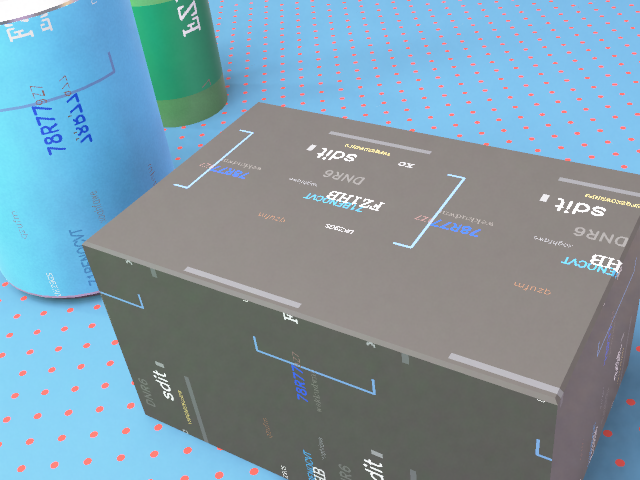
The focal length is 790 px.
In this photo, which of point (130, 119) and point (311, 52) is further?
point (311, 52)

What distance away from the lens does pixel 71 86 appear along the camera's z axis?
242 mm

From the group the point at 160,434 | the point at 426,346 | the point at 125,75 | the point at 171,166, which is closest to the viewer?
the point at 426,346

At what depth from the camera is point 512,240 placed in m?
0.182

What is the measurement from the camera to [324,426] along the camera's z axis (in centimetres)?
19.0

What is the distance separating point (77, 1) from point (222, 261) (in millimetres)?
101

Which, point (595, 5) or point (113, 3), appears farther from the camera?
point (595, 5)

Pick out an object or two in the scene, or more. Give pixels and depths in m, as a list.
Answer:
- box [377,301]: 0.170 m

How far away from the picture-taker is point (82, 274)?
279 millimetres

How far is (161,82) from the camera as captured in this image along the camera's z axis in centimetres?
37.3

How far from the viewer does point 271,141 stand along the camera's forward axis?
0.230 metres

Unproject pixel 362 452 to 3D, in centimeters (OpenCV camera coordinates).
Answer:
(1.0, 5.1, 18.8)

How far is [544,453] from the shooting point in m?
0.154

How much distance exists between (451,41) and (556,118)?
0.100m

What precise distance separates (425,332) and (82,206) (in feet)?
0.482

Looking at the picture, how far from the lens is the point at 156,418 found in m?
0.238

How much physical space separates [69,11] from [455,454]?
165mm

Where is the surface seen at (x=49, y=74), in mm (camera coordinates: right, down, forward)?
(-81, -50, 237)
